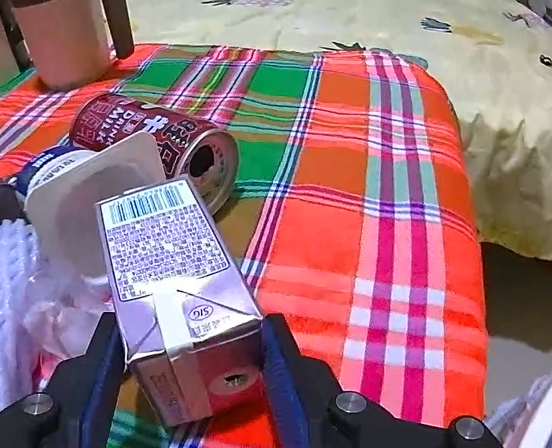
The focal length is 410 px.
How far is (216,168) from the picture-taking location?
7.93 inches

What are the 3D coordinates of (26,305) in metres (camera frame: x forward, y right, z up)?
(0.133, -0.093, -0.032)

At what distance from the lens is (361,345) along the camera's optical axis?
158 millimetres

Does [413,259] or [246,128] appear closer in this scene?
[413,259]

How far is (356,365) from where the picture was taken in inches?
5.96

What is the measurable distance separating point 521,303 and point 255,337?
62.1cm

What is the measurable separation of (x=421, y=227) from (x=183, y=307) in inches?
5.57

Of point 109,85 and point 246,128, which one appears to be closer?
point 246,128

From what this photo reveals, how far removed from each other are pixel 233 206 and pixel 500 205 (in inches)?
17.28

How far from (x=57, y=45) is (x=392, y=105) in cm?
29.1

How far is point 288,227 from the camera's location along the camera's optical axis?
20.4cm

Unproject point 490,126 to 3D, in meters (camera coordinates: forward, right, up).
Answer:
(0.448, 0.269, 0.116)

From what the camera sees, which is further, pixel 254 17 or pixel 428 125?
pixel 254 17

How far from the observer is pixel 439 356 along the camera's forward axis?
6.05 inches

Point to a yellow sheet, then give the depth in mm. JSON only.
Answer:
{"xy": [332, 3], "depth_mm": 814}

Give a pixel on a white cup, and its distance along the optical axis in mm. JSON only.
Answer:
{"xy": [92, 189], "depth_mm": 147}

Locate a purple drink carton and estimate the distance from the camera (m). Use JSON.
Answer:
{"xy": [172, 263], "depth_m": 0.118}

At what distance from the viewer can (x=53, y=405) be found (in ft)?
0.226

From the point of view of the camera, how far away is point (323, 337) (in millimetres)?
161

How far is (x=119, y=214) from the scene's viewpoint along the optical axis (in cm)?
13.3
